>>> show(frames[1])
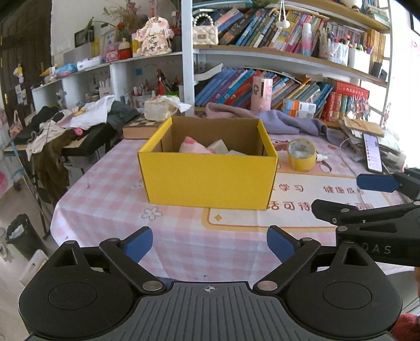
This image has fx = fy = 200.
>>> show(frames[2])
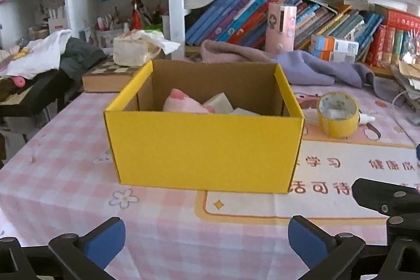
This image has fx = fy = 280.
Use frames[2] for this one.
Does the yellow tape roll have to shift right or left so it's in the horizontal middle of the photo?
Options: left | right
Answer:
left
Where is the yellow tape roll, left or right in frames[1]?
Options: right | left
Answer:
right
